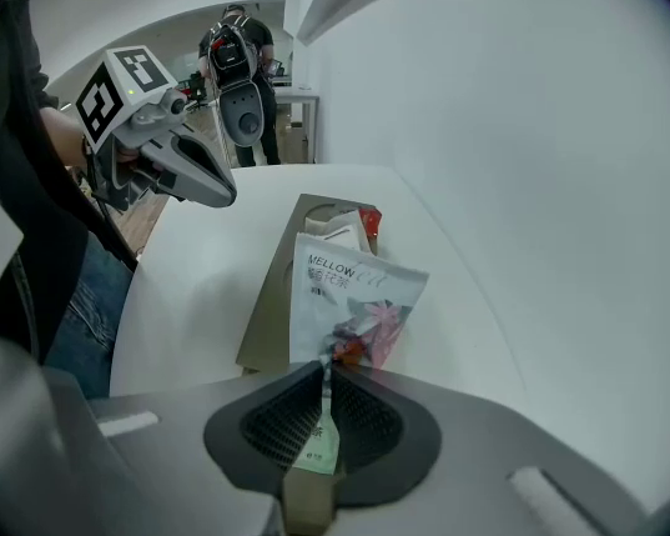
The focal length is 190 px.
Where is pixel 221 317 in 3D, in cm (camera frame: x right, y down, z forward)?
(-15.0, 6.6, 22.1)

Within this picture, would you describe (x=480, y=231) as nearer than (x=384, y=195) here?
Yes

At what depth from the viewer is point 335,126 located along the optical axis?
1.07 meters

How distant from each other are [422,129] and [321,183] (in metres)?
0.29

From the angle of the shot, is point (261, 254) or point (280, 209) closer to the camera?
point (261, 254)

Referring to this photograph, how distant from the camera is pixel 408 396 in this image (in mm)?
66

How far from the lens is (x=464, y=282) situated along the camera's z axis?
292 millimetres

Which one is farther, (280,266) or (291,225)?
(291,225)

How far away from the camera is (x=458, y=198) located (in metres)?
0.33

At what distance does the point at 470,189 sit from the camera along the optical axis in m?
0.29

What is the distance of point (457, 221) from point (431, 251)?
95 millimetres

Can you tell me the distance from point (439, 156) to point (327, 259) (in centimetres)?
41.3

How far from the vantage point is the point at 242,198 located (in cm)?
36.0

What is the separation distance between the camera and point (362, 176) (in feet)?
1.48

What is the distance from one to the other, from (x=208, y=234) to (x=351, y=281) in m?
0.31

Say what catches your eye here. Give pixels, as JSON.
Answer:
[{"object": "white flower-print packet", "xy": [356, 299]}]

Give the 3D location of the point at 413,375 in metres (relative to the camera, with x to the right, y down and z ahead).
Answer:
(0.098, 0.133, 0.204)

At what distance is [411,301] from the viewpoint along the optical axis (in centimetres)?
10.7
